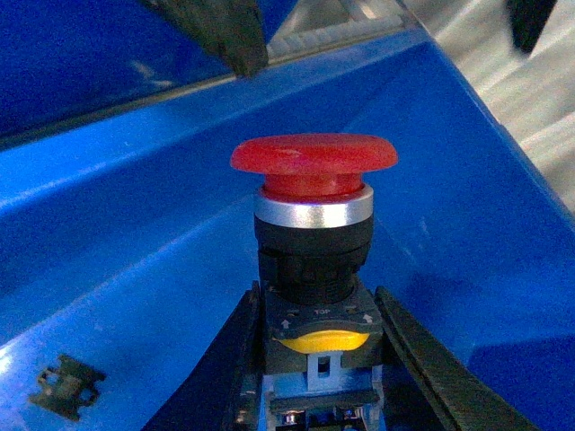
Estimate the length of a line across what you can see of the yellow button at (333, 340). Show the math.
Actual size ~ 1.9 cm
Opposite edges: (283, 344), (367, 338)
Size in the image = sqrt((367 - 283)**2 + (344 - 338)**2) = 84 px
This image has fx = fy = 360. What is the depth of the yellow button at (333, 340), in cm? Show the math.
Depth = focal length * actual size / size in the image = 360 * 1.9 / 84 = 8.1 cm
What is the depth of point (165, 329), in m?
0.272
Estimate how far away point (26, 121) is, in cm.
27.1
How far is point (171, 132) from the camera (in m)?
0.143
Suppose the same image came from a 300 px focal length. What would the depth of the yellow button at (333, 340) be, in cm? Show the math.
Depth = focal length * actual size / size in the image = 300 * 1.9 / 84 = 6.8 cm
